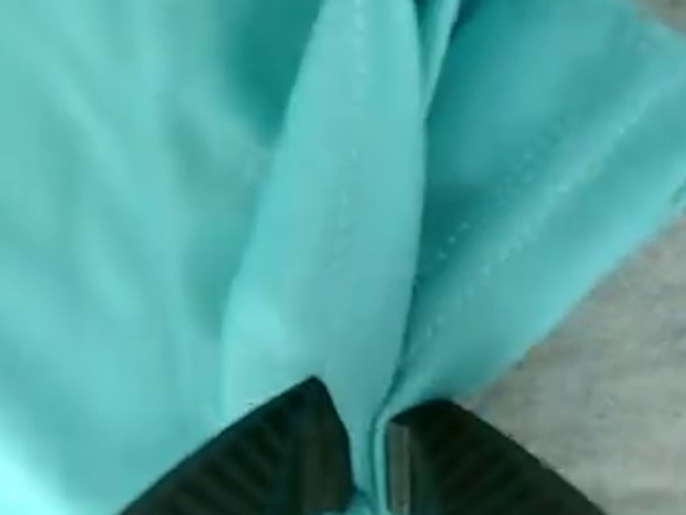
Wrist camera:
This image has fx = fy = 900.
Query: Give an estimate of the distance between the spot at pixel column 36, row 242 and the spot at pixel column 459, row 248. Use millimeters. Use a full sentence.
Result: The Euclidean distance from the spot at pixel column 36, row 242 to the spot at pixel column 459, row 248 measures 77 mm.
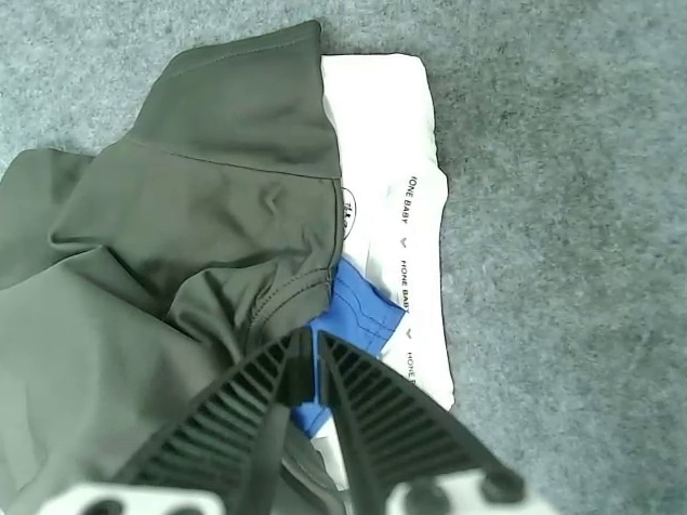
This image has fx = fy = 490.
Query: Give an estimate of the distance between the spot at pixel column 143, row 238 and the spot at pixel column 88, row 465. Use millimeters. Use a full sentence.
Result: The Euclidean distance from the spot at pixel column 143, row 238 to the spot at pixel column 88, row 465 measures 114 mm.
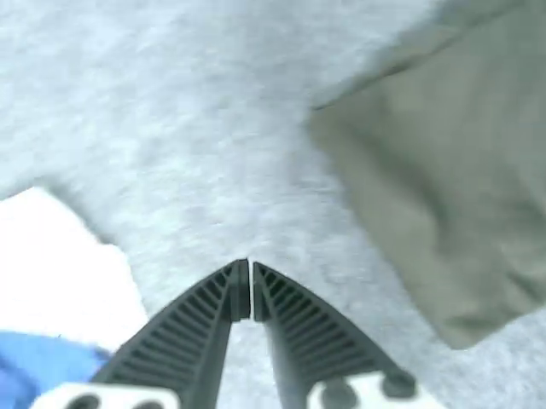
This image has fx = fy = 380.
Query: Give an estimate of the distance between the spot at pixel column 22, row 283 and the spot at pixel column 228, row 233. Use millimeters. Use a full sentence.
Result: The Euclidean distance from the spot at pixel column 22, row 283 to the spot at pixel column 228, row 233 measures 148 mm.
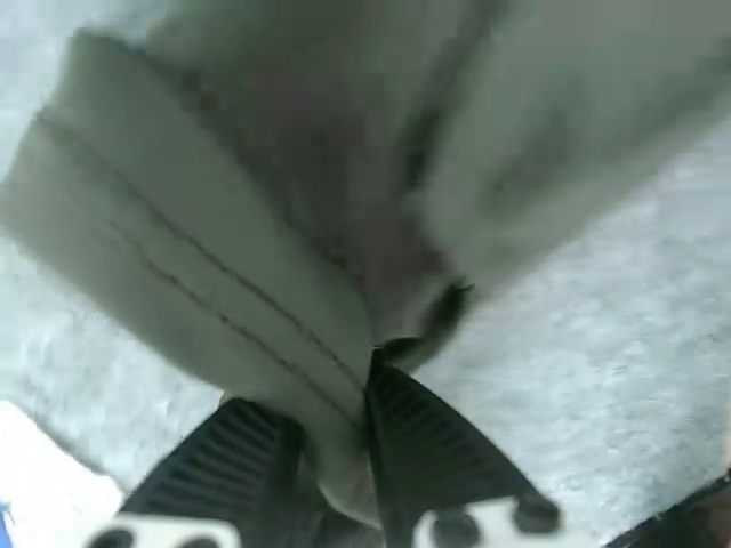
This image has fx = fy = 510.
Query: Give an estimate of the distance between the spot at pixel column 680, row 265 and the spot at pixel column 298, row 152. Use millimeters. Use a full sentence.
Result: The Euclidean distance from the spot at pixel column 680, row 265 to the spot at pixel column 298, row 152 measures 147 mm.
